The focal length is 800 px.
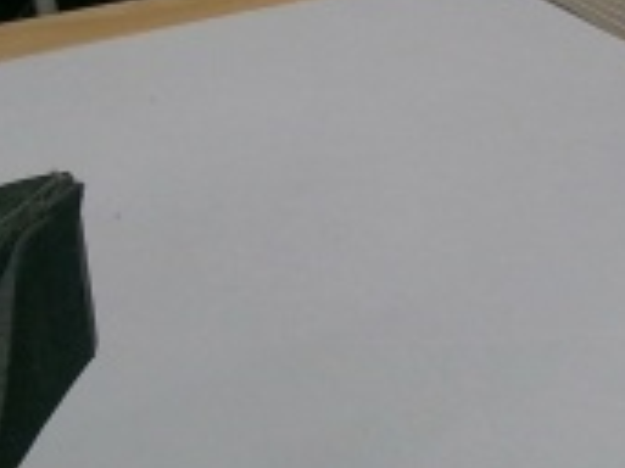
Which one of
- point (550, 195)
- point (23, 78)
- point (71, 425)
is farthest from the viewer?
point (23, 78)

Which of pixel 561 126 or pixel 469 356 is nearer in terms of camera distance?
pixel 469 356

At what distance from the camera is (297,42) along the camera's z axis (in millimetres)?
425

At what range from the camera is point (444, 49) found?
1.356ft

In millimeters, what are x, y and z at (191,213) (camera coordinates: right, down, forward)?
(-44, -8, 306)

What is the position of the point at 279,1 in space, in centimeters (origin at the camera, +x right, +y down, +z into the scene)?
(-2.0, -14.3, 48.3)

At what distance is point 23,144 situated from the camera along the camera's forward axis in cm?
34.8

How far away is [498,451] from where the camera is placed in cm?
21.7

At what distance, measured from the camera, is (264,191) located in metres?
0.316

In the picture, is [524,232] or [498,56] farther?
[498,56]

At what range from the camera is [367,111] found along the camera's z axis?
0.365m

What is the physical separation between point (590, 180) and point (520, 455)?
141 mm

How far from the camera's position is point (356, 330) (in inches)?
10.02

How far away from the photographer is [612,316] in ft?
0.835

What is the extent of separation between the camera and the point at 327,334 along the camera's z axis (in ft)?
0.834

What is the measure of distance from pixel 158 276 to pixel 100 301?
21 mm

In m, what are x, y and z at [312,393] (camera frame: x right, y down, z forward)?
(0.001, 0.046, 0.236)

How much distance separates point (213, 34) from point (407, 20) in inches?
4.31

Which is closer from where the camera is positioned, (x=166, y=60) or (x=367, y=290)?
(x=367, y=290)

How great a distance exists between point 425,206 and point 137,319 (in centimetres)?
11.4

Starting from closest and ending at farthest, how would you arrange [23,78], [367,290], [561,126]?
[367,290] < [561,126] < [23,78]

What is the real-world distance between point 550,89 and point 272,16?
168 millimetres
